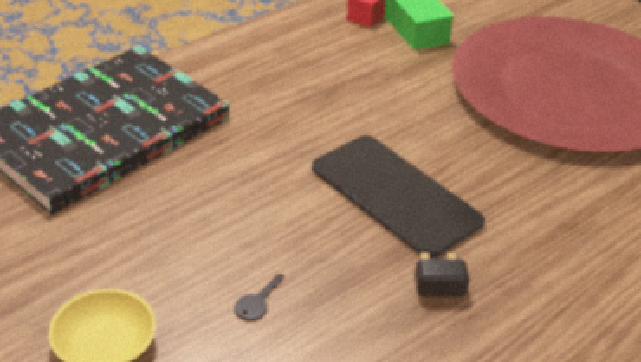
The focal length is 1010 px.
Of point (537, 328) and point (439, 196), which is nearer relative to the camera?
point (537, 328)

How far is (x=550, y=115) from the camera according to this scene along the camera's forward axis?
1011 millimetres

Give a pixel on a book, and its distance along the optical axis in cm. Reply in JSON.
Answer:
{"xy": [94, 127], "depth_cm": 94.0}

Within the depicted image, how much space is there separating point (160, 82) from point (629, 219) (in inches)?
18.34

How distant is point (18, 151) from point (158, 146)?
0.412 feet

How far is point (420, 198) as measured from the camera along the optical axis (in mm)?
898

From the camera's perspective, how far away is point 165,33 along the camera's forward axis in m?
2.412

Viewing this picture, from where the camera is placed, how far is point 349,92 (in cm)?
103.4

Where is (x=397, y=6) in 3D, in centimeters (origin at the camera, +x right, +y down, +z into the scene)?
(8.6, -19.5, 111.4)

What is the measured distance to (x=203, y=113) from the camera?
964 millimetres

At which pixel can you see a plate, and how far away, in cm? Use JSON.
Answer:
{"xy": [574, 84], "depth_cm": 105.6}

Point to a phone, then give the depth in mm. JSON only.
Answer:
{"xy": [399, 196], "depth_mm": 899}

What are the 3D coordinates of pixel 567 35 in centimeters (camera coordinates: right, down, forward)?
(27.5, -16.2, 111.9)

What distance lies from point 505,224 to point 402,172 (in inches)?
4.11

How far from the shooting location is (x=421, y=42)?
1099mm

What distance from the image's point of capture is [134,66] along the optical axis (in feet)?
3.349

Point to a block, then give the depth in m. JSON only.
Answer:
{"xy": [411, 6], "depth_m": 1.105}

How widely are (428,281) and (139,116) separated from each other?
33.1 centimetres

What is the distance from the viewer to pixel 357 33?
44.21 inches
